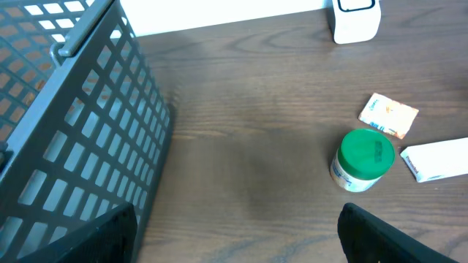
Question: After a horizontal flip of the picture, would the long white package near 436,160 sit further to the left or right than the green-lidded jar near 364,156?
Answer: left

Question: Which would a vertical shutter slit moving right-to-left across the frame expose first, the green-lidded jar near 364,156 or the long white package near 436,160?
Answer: the long white package

